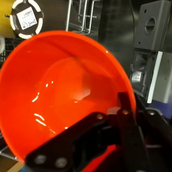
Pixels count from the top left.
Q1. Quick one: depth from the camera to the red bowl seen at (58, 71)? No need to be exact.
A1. 201 mm

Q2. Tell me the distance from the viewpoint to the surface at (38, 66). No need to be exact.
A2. 192 mm

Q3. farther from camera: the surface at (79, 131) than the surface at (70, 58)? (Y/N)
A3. N

